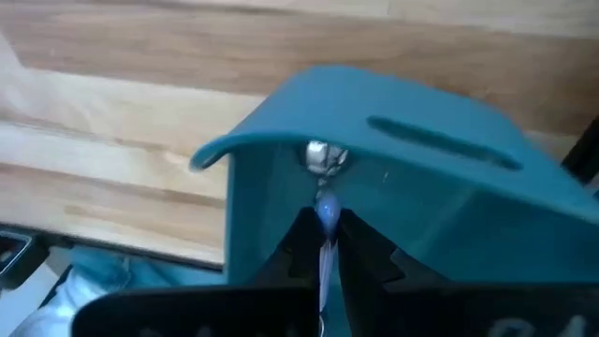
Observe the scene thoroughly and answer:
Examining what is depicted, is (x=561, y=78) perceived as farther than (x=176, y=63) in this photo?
No

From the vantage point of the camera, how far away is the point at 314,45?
0.14m

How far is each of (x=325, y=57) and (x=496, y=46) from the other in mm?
73

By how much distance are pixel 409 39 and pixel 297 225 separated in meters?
0.10

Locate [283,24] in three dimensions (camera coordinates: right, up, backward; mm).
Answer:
(-10, 66, -137)

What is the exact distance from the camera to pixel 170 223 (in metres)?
0.27

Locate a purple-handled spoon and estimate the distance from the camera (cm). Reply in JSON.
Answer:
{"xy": [324, 214], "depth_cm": 9.7}

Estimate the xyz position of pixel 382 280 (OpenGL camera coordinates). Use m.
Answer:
(0.015, -0.022, -0.060)

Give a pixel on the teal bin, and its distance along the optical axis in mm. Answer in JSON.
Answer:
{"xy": [393, 178], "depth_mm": 179}

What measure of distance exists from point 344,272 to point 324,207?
0.076 feet

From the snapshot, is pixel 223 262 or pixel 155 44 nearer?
pixel 155 44

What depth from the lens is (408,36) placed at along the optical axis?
0.426ft

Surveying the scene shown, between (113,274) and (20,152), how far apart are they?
17.0 centimetres

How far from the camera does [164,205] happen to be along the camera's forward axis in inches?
10.05

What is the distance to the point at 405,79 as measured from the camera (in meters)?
0.14

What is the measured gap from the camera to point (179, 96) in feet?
0.58

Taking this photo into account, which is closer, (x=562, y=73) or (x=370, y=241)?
(x=370, y=241)

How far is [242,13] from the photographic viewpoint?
0.14 metres

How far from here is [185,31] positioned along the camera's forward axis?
0.15m
